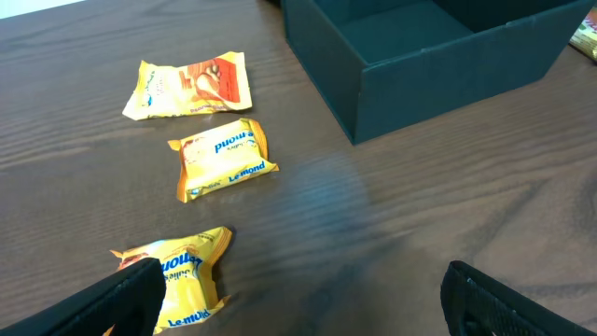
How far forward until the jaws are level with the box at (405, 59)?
The fingertips would draw even with the box at (405, 59) after a forward move of 14.4 centimeters.
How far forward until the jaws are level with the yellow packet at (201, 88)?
The fingertips would draw even with the yellow packet at (201, 88) after a forward move of 21.4 centimeters.
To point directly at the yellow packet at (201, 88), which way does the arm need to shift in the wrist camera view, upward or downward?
To be aimed dead at the yellow packet at (201, 88), I should move in my camera view up.
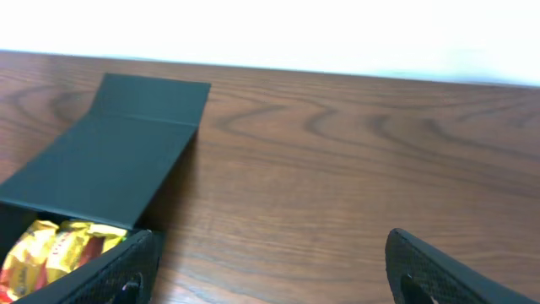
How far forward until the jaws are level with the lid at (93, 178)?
The fingertips would draw even with the lid at (93, 178) after a forward move of 23.4 centimeters.
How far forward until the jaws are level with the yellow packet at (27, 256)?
The fingertips would draw even with the yellow packet at (27, 256) after a forward move of 18.2 centimeters.
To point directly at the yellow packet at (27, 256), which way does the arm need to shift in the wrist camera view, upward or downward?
To be aimed dead at the yellow packet at (27, 256), I should move in my camera view down.
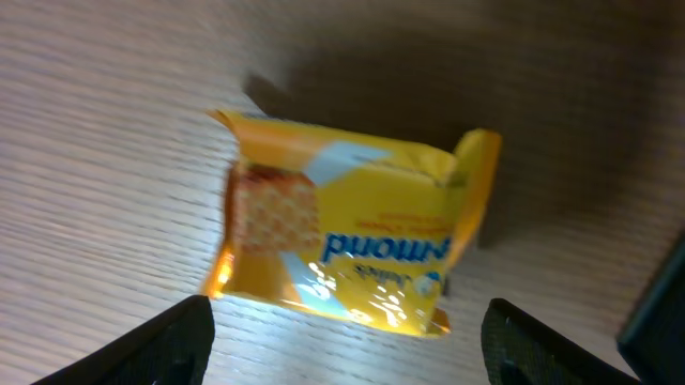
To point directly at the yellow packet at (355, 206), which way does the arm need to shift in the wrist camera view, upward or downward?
To be aimed dead at the yellow packet at (355, 206), I should move in my camera view up.
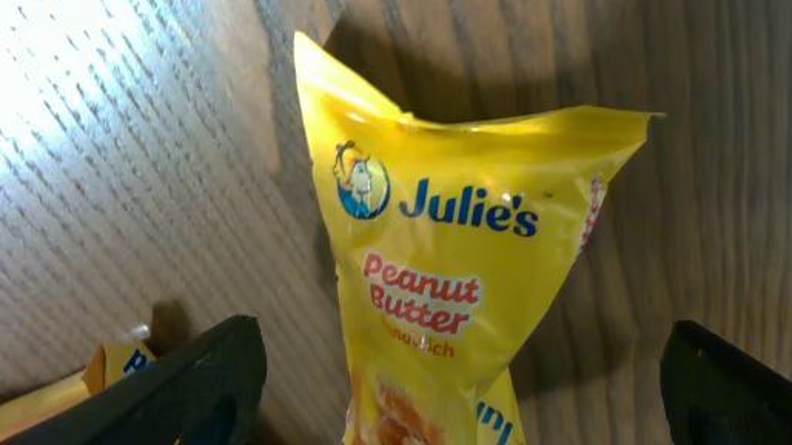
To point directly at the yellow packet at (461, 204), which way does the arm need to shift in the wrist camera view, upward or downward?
To be aimed dead at the yellow packet at (461, 204), I should move in my camera view up.
